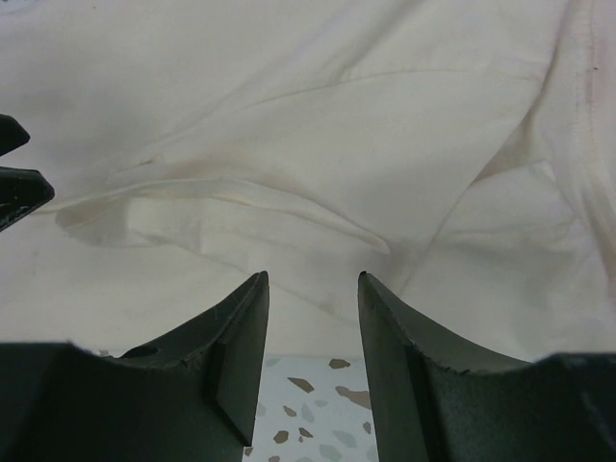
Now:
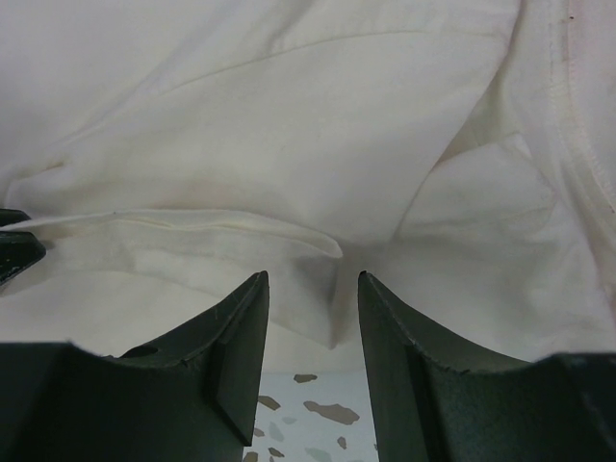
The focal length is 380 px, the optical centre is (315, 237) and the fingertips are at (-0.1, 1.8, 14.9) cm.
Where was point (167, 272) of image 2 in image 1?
[230, 256]
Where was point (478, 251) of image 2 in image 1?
[505, 257]
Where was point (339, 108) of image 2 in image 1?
[393, 130]
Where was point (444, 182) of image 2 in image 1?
[479, 197]
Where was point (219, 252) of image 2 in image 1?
[284, 240]
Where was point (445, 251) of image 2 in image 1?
[475, 256]
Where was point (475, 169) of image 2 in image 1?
[507, 188]
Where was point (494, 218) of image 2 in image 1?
[520, 229]
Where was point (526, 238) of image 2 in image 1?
[546, 247]
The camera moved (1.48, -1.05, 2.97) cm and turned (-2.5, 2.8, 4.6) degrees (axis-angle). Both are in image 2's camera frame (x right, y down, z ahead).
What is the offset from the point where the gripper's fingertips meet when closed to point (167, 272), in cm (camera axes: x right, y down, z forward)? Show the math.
Match in image 1: (230, 256)
Lens distortion: small
Corrected for the turn = (230, 256) rotated by (2.5, -2.8, -4.6) degrees = (212, 247)
Disparity in x = 212 − 167 = 45 px
Pixels from centre = 212 − 315 = -103 px
Depth = (focal length × move right − pixels from centre × move ahead) ÷ disparity = (380 × 1.48 − (-103) × 2.97) ÷ 45 = (562.4 − (-305.91)) ÷ 45 = 868.31 ÷ 45 = 19.3 cm
Right of the camera = (x − centre x) × depth ÷ focal length = (167 − 315) × 19.3 ÷ 380 = -7.5 cm
Down from the camera = (y − centre y) × depth ÷ focal length = (272 − 237) × 19.3 ÷ 380 = 1.8 cm
Offset = (right, down, depth) − fingertips = (-7.5, 1.8, 19.3) − (-0.1, 1.8, 14.9) = (-7.4, 0.0, 4.4) cm
Between the fingers? no
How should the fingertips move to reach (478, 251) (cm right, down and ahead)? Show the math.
Match in image 1: (505, 257)
Lens distortion: small
Corrected for the turn = (505, 257) rotated by (2.5, -2.8, -4.6) degrees = (483, 226)
Disparity in y = 226 − 251 = -25 px
Pixels from centre = 226 − 237 = -11 px
Depth = (focal length × move down − pixels from centre × move ahead) ÷ disparity = (380 × (-1.05) − (-11) × 2.97) ÷ (-25) = (-399 − (-32.67)) ÷ (-25) = -366.33 ÷ (-25) = 14.7 cm
Right of the camera = (x − centre x) × depth ÷ focal length = (478 − 315) × 14.7 ÷ 380 = 6.3 cm
Down from the camera = (y − centre y) × depth ÷ focal length = (251 − 237) × 14.7 ÷ 380 = 0.5 cm
Offset = (right, down, depth) − fingertips = (6.3, 0.5, 14.7) − (-0.1, 1.8, 14.9) = (6.4, -1.3, -0.2) cm
Between the fingers? no
